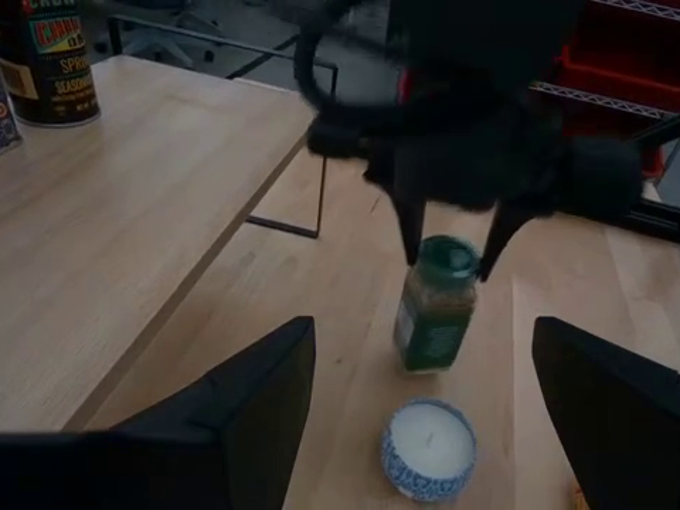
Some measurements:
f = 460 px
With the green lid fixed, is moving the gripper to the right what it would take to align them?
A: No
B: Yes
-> B
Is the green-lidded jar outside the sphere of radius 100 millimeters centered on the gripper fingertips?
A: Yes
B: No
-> A
